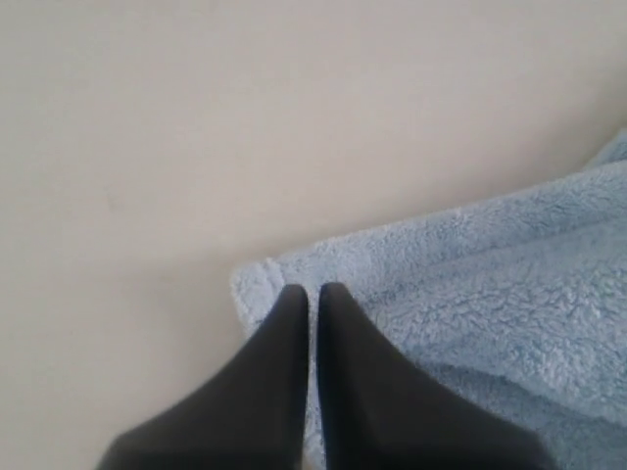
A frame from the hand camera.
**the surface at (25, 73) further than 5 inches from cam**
Yep

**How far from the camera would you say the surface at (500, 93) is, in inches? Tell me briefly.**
The camera is separated from the surface at (500, 93) by 8.4 inches.

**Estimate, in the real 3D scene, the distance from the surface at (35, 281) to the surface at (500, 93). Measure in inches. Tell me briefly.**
Straight-line distance, the surface at (35, 281) to the surface at (500, 93): 8.9 inches.

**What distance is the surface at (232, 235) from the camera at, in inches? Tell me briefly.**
The range from the camera to the surface at (232, 235) is 8.5 inches.

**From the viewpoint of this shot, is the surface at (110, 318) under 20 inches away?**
Yep

